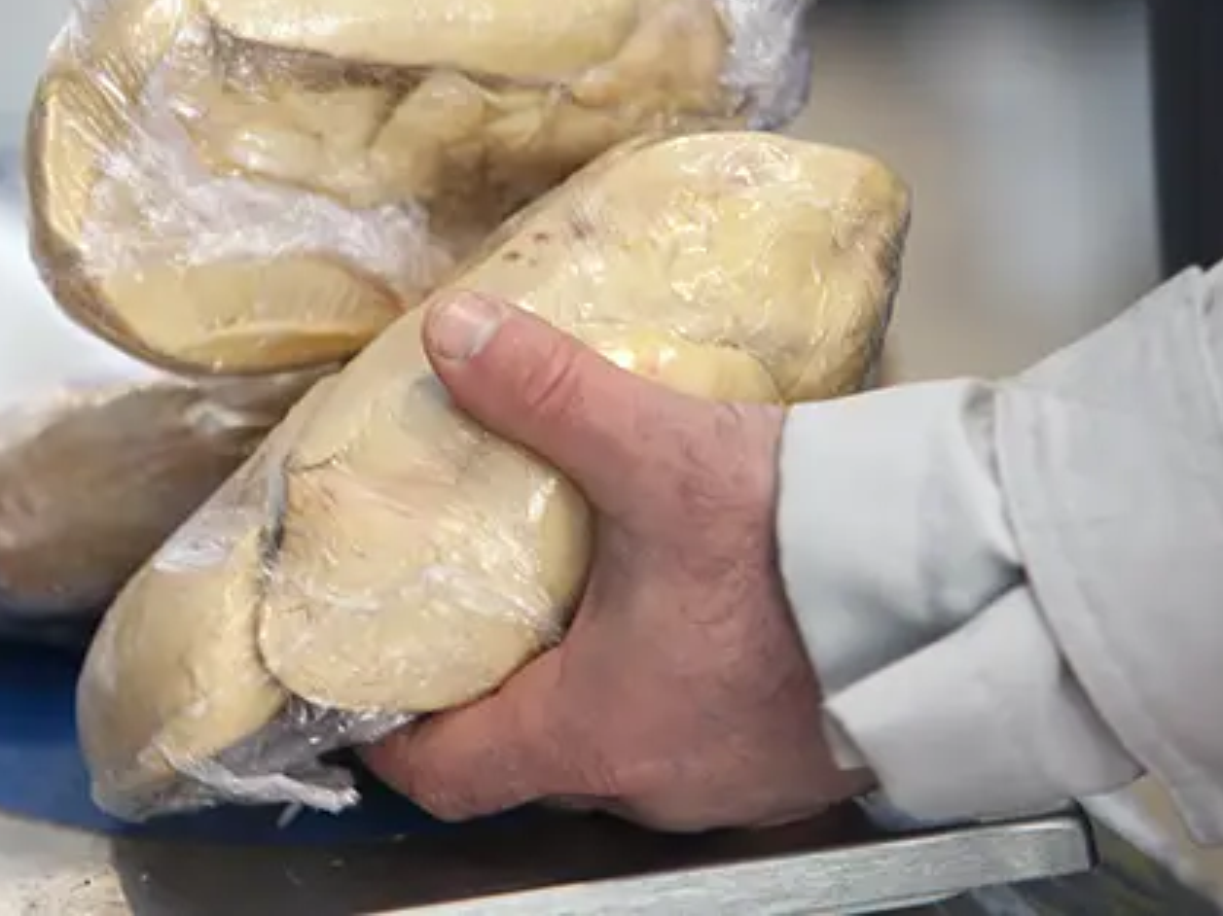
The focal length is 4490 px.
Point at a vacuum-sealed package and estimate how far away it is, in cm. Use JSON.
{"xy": [459, 506], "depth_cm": 84.8}
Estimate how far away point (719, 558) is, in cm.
82.8
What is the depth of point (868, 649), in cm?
82.0
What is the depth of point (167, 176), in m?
0.89
